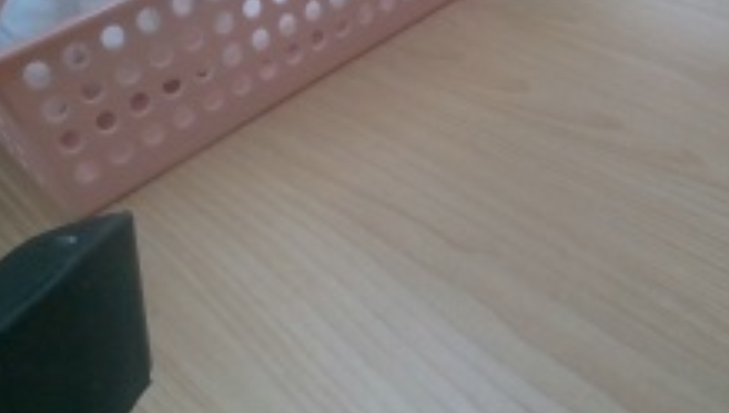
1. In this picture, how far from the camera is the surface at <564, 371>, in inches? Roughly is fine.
9
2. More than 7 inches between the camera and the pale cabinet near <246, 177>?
Not in frame.
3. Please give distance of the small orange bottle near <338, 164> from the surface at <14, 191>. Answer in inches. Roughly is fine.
Not visible.
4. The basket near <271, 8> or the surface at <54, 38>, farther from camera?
basket near <271, 8>
